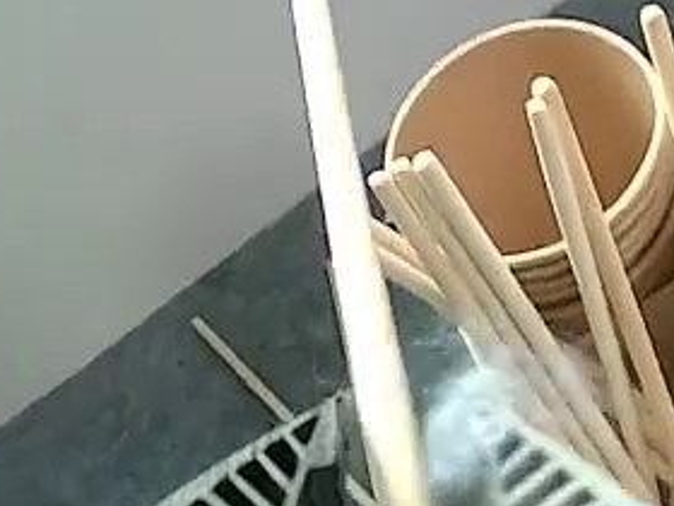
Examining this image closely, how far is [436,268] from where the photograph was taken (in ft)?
0.835

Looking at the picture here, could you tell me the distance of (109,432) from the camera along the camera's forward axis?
52.9 cm

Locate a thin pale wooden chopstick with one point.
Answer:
(330, 150)

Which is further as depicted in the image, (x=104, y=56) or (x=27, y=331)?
(x=27, y=331)

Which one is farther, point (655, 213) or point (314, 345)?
point (314, 345)

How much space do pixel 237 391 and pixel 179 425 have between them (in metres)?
0.032

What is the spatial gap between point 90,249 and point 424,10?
0.196 meters

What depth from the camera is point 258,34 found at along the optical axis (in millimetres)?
491

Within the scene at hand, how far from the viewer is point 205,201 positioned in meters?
0.535

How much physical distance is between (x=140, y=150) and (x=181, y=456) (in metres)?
0.141

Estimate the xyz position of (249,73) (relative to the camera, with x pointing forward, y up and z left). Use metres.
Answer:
(0.501, 0.082, 0.040)

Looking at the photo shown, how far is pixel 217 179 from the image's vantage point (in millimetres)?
530

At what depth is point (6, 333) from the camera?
53.4 cm

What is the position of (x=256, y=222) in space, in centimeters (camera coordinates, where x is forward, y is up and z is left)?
(55.6, 1.5, 4.1)

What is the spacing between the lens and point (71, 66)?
1.520 feet

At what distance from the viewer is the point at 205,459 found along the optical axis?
49.4 cm

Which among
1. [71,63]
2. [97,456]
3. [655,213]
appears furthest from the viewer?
[97,456]

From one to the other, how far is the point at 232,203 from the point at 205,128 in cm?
4.7
